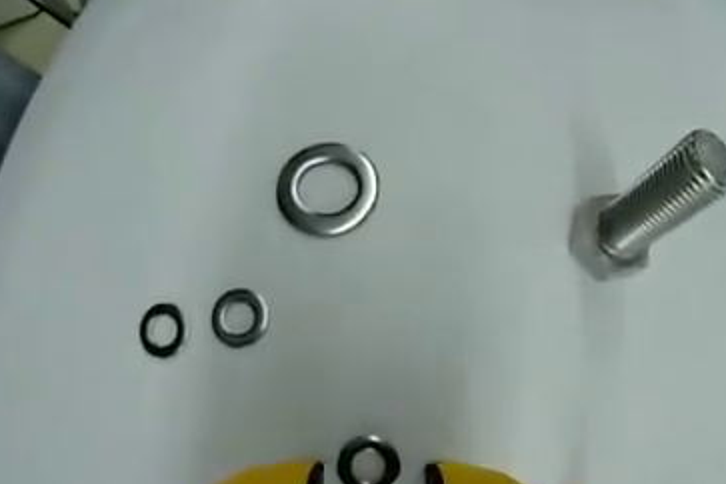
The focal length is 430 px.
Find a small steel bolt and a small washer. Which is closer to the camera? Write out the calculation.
Small steel bolt: pixel (693, 177), depth ≈ 7.8 cm
Small washer: pixel (241, 297), depth ≈ 13.4 cm
Depths: 7.8 < 13.4
Answer: small steel bolt
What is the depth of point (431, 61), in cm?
16.0
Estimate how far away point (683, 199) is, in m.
0.086
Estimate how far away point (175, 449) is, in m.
0.122
